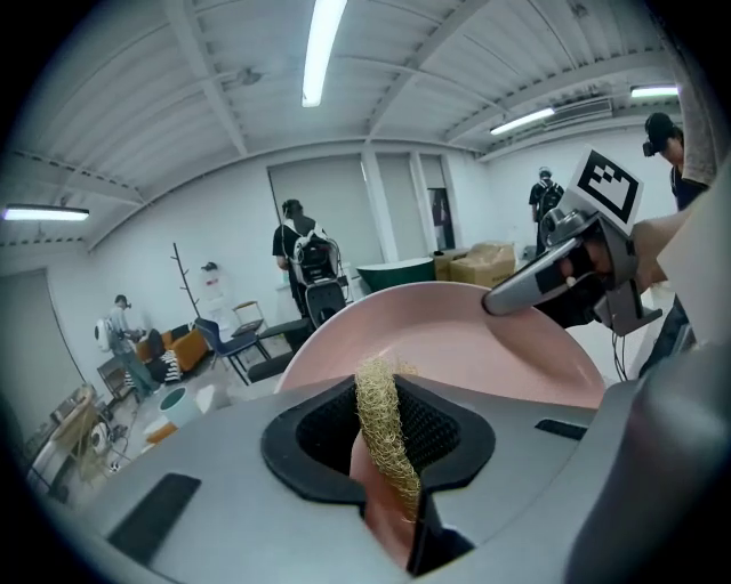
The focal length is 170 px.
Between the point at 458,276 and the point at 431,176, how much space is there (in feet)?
7.82

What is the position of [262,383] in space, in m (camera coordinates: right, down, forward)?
(-1.108, 0.939, 1.449)

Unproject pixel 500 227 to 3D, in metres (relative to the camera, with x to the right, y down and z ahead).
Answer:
(3.451, -1.711, 3.858)

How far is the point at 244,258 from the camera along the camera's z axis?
7.297ft

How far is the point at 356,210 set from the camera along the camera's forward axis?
2.84m

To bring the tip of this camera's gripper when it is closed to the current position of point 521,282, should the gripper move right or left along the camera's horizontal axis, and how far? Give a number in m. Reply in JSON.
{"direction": "right", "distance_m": 0.120}

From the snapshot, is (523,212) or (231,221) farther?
(523,212)

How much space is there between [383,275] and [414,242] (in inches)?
54.69

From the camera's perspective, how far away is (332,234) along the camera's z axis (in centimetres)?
277.3

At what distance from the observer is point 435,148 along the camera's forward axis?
2.94 meters

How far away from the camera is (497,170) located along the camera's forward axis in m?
3.31

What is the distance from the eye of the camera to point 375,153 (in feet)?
8.78

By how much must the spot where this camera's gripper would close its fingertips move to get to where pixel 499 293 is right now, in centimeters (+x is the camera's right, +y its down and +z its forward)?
(11.0, -5.1, 2.9)

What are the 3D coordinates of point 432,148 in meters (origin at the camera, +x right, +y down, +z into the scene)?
(1.265, -3.000, 2.916)

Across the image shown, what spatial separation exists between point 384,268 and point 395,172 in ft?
6.76

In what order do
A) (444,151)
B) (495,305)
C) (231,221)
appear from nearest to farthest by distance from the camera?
(495,305) → (231,221) → (444,151)

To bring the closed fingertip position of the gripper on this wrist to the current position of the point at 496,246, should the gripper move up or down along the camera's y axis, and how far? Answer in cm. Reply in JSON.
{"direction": "up", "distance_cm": 67.6}

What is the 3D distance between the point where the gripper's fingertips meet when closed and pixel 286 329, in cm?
23.9

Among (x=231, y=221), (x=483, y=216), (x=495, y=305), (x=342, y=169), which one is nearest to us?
(x=495, y=305)

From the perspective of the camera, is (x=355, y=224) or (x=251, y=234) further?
(x=355, y=224)

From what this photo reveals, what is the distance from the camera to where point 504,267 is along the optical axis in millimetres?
2079

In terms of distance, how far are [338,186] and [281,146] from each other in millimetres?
1106

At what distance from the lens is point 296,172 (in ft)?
7.75

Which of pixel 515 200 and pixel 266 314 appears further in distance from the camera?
pixel 515 200

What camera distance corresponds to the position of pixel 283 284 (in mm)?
2038

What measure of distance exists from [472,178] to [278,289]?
471.0cm

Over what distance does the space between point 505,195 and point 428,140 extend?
8.135 ft
